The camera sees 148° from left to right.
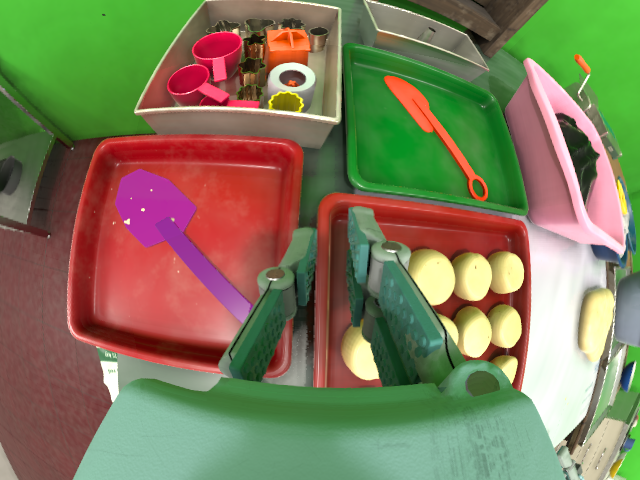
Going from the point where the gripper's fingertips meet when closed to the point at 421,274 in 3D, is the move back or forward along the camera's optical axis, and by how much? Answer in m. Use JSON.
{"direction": "forward", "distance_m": 0.071}

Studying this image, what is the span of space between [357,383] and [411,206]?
171 millimetres

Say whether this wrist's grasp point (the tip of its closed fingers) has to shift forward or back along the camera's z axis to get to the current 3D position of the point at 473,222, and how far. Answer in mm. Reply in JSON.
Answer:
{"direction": "forward", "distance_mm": 103}

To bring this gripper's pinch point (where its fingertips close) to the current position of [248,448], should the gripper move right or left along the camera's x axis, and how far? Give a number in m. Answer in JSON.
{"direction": "left", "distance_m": 0.016}

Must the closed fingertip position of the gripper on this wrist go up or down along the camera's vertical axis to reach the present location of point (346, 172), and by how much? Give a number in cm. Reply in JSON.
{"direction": "up", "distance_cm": 7.6}

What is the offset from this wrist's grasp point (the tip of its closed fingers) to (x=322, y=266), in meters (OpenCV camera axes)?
(-0.004, 0.011, 0.058)

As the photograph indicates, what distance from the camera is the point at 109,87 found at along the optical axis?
57.2 cm

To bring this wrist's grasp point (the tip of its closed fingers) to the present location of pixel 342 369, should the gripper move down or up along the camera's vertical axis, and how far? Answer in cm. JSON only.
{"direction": "down", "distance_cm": 10.8}

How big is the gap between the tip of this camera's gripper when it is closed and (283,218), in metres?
0.086

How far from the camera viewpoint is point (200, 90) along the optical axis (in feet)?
0.600

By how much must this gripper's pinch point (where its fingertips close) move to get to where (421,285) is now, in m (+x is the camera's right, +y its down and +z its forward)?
(0.081, 0.030, 0.068)

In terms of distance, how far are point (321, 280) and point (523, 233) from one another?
0.885ft

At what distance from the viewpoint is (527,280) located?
233mm

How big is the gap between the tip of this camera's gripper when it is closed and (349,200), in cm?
8.4

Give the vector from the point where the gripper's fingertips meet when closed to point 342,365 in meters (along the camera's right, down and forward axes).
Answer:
(0.014, 0.104, 0.073)

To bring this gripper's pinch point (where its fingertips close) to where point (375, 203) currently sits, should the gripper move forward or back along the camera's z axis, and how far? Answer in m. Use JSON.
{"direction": "forward", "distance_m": 0.075}

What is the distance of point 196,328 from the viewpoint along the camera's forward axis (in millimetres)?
186

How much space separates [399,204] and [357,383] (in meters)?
0.169

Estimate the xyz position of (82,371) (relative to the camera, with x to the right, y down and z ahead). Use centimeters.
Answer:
(-114.5, 63.4, 67.5)

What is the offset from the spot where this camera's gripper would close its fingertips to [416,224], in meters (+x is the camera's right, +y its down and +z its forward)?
(0.091, -0.024, 0.106)
